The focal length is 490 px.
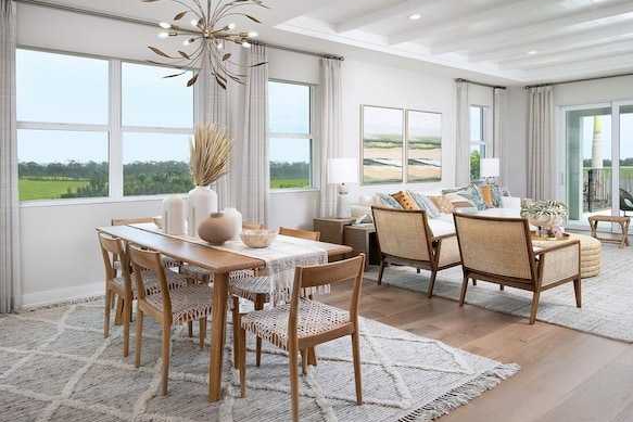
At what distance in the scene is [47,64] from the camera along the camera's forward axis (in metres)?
4.34

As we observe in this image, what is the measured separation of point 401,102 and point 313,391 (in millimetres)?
5449

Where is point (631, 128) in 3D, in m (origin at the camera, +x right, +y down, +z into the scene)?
(5.14, -1.35, 8.10)

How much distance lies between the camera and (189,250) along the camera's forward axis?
271 cm

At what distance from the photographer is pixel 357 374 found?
2.38 meters

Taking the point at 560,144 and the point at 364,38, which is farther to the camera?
the point at 560,144

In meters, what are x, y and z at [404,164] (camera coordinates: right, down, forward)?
(1.30, -0.69, 7.28)

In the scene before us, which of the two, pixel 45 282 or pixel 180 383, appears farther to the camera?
pixel 45 282

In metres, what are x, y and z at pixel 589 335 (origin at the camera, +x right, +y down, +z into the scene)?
(1.86, 0.85, 3.37)

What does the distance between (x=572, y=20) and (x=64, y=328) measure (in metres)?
5.72

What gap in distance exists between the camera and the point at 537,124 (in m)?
8.86

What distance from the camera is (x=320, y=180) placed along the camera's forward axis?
20.3 ft

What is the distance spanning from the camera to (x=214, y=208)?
3140 millimetres

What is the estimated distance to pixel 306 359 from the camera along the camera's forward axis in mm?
2742

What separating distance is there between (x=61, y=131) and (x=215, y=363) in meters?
3.06

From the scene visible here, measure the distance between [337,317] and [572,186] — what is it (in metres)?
7.88

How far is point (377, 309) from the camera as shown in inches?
160

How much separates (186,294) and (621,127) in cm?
813

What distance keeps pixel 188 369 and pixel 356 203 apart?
413 centimetres

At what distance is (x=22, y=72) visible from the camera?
13.8 ft

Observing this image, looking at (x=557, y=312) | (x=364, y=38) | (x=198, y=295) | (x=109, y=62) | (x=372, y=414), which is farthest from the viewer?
(x=364, y=38)

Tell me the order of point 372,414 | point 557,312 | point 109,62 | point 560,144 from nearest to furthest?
point 372,414 → point 557,312 → point 109,62 → point 560,144

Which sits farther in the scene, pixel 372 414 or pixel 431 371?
pixel 431 371
